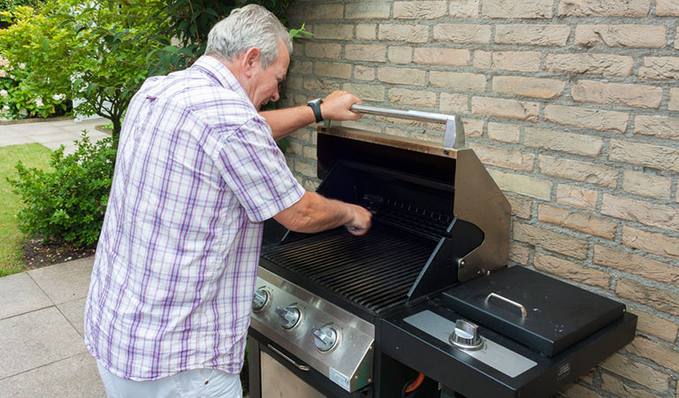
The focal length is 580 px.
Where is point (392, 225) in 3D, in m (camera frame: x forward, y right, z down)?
(2.29, 0.21, 0.11)

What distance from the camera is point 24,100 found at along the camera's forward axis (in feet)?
21.5

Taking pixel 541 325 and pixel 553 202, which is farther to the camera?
pixel 553 202

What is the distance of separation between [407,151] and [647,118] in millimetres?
776

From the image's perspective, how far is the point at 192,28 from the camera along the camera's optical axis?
3053 mm

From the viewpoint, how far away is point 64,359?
144 inches

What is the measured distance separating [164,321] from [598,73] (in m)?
1.54

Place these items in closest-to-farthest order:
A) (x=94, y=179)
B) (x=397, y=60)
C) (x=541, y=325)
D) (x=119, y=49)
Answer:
1. (x=541, y=325)
2. (x=397, y=60)
3. (x=119, y=49)
4. (x=94, y=179)

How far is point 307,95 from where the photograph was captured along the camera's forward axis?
9.84ft

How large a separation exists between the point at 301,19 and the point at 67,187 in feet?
10.4

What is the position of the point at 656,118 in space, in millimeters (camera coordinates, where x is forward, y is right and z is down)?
(1737, 949, -240)

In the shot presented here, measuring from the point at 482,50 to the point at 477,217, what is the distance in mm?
647

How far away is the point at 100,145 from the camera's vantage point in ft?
18.4

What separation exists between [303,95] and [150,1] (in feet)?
3.54

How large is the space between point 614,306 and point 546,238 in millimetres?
389

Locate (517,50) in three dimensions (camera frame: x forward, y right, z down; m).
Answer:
(2.04, 0.63, -0.52)

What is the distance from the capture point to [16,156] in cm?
862

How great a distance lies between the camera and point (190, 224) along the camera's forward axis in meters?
1.62

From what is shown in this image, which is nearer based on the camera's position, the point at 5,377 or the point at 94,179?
the point at 5,377

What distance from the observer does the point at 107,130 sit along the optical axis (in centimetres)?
1026

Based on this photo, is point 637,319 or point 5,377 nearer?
point 637,319

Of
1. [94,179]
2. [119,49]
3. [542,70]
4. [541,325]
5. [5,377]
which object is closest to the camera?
[541,325]

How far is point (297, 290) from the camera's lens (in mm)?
2000
